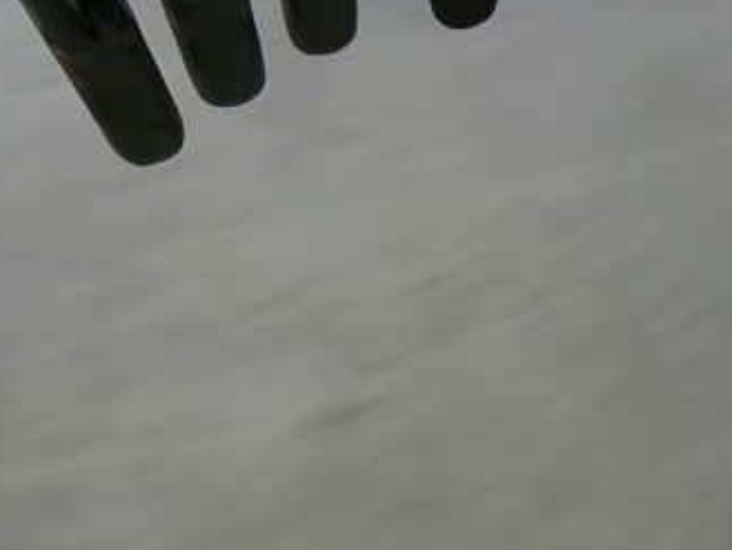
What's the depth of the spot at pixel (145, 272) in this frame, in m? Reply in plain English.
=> Maybe 0.780 m.
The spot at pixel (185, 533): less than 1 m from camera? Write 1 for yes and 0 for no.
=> 1
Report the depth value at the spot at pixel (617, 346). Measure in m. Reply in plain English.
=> Estimated at 0.949 m.
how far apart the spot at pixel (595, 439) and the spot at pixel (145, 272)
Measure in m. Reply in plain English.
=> It comes to 0.460 m.
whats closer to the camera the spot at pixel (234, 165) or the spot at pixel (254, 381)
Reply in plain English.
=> The spot at pixel (254, 381) is nearer.
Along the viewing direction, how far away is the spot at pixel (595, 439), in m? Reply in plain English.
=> Maybe 0.866 m.
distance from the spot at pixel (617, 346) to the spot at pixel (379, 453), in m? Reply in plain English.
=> Somewhere around 0.332 m.
